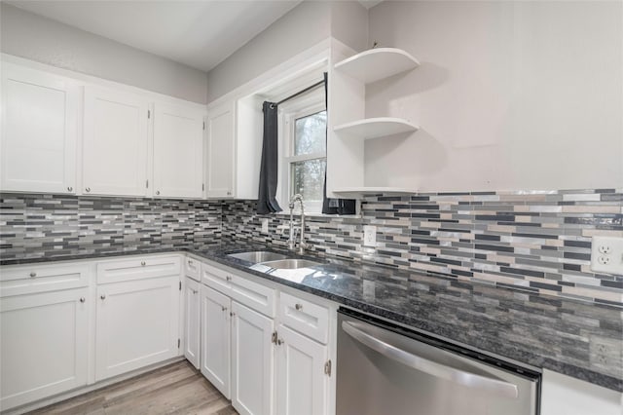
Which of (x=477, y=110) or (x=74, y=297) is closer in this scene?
(x=477, y=110)

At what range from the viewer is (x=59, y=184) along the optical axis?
80.5 inches

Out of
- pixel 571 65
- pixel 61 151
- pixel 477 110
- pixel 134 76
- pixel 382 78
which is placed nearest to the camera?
pixel 571 65

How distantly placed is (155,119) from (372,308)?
2.39 metres

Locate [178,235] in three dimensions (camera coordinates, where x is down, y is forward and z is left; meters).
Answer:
(0.27, 2.85, 1.30)

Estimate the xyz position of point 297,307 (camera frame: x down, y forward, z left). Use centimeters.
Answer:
(45, 131, 6)

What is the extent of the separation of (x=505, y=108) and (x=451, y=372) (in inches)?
43.3

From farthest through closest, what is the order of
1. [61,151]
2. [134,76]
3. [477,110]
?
1. [134,76]
2. [61,151]
3. [477,110]

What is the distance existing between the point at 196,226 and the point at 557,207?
2.80 metres

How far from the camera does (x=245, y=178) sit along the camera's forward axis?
246cm

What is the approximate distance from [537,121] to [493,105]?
7.5 inches

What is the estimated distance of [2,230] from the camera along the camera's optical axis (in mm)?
2029

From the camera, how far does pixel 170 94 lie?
263 centimetres

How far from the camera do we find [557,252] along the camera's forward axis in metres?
1.13

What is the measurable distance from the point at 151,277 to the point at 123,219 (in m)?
0.70

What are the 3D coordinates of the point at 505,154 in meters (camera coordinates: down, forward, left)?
(-0.23, 1.26, -0.84)

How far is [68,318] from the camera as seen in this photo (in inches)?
73.8

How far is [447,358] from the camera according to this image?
0.83m

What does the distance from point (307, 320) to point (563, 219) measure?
3.58ft

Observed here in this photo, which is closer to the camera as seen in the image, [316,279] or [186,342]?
[316,279]

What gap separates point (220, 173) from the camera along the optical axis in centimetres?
258

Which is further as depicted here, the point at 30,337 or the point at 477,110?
the point at 30,337

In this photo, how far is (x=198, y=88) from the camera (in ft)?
9.17
